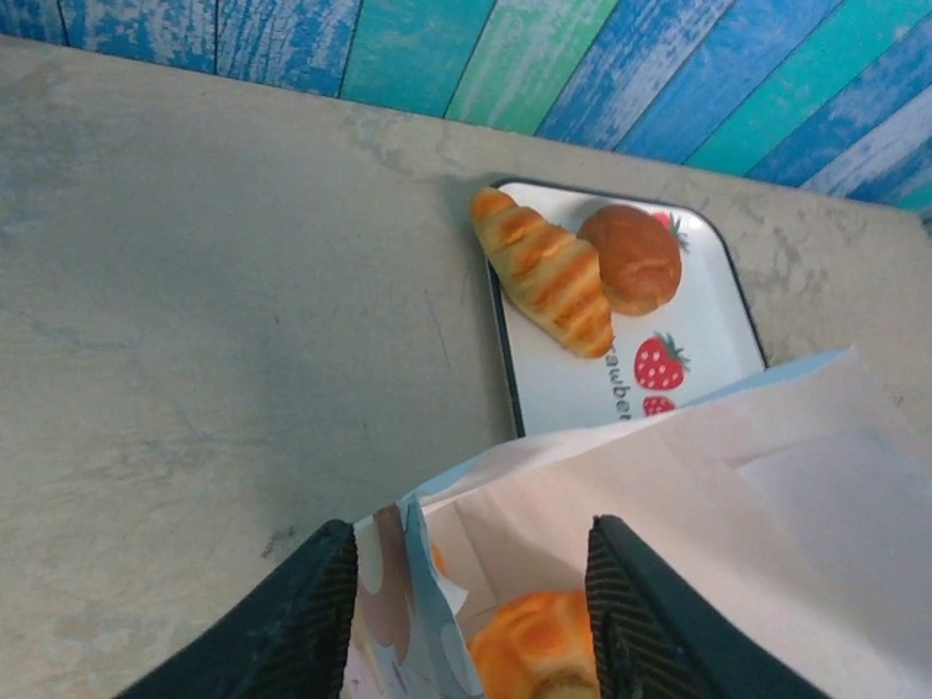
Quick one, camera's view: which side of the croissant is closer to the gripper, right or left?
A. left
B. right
A
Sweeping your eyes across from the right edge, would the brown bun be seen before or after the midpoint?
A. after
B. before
B
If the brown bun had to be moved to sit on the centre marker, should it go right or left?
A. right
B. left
B
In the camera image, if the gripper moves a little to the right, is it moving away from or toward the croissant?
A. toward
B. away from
A
